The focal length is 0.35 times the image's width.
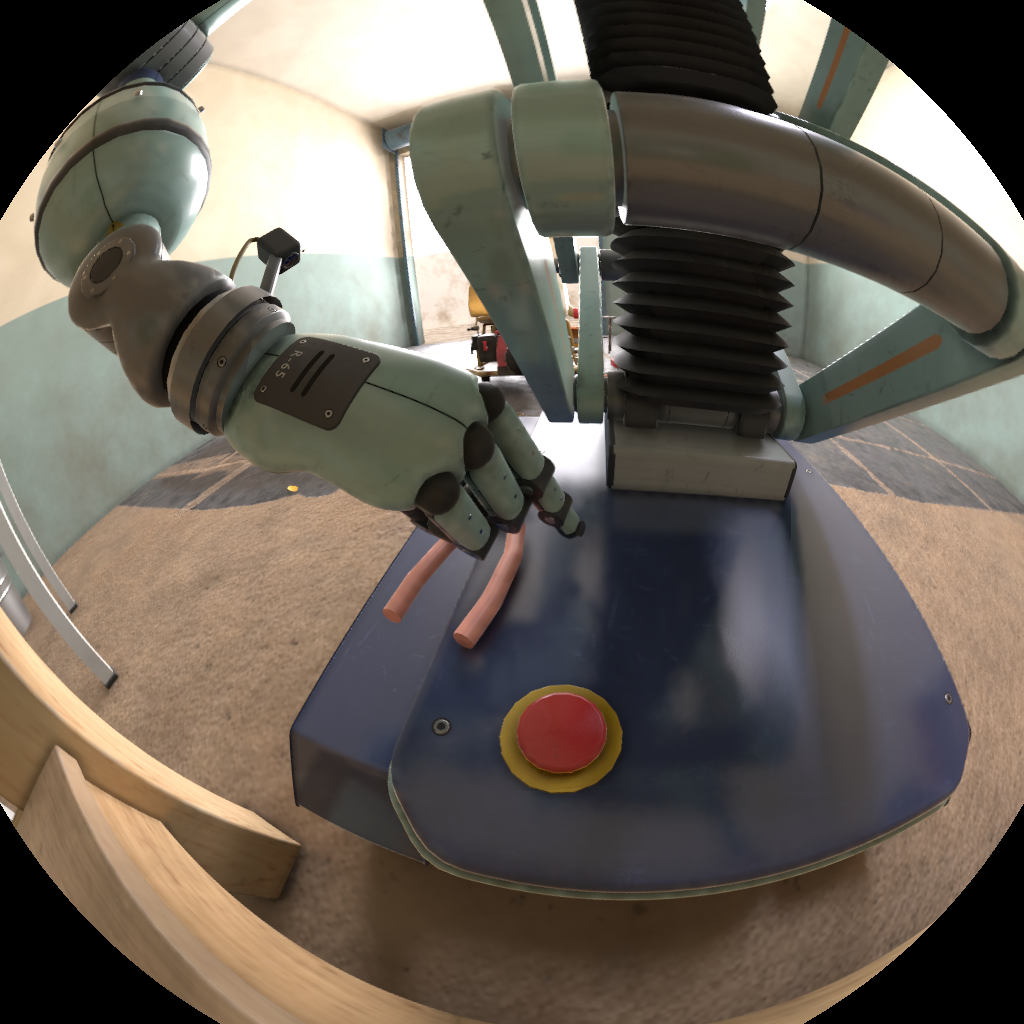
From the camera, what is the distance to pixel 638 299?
0.203 m

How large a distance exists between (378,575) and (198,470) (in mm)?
1251

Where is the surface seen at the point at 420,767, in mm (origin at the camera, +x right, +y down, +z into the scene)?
(-35, 98, 109)

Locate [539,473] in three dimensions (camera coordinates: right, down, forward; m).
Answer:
(0.012, -0.017, 0.154)

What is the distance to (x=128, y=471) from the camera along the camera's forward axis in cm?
97.2

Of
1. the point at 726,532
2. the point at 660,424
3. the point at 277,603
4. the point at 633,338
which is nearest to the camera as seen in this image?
the point at 726,532

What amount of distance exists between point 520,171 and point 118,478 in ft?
6.702

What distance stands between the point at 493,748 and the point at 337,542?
0.547 m

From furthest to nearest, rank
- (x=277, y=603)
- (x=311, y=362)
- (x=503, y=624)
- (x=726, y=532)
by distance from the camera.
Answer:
(x=277, y=603) > (x=726, y=532) > (x=503, y=624) > (x=311, y=362)

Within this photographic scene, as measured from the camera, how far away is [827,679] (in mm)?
109

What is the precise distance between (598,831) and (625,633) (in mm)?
92

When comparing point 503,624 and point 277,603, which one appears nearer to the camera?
point 503,624

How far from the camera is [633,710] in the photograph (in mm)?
123

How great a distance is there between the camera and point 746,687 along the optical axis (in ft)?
0.393

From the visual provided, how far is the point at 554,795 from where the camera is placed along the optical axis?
0.098 meters

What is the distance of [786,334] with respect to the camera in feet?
8.344

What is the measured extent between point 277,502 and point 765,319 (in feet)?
3.036

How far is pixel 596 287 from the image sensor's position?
1.024 feet

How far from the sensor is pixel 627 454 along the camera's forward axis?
242 millimetres

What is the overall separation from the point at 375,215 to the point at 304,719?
397.9 centimetres

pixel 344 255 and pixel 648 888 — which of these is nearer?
pixel 648 888

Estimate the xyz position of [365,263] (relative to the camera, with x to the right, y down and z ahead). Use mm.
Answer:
(-1354, -2297, 2528)

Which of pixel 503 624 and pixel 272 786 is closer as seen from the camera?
pixel 503 624
